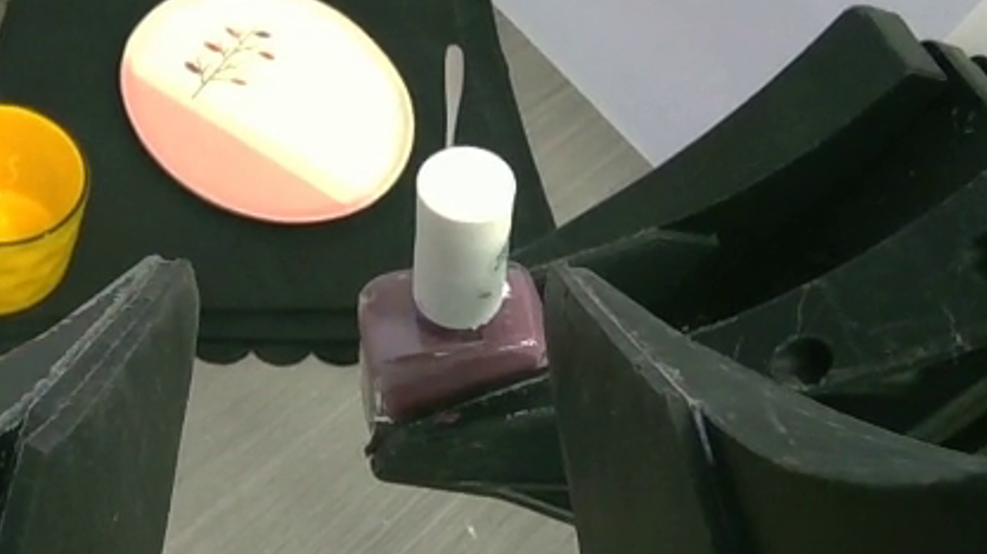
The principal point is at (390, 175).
Input: Express the location of the purple nail polish bottle relative to the camera as a 3D vector in mm, with the axes being x right, y up, z forward.
Output: (11, -28, 167)
